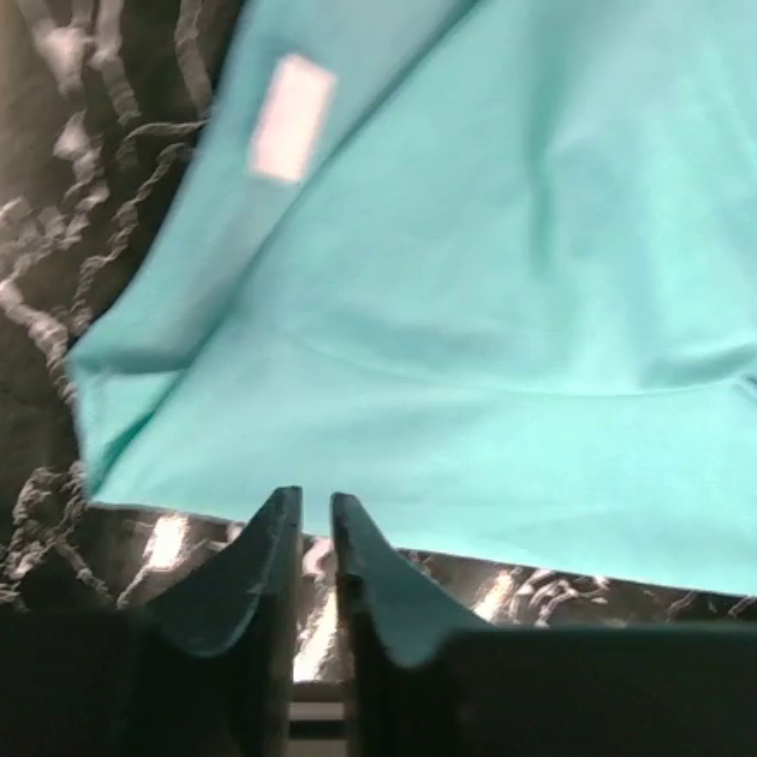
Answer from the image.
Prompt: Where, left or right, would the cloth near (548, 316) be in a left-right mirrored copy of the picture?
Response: Left.

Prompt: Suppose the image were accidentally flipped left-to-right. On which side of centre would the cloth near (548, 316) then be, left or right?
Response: Left.

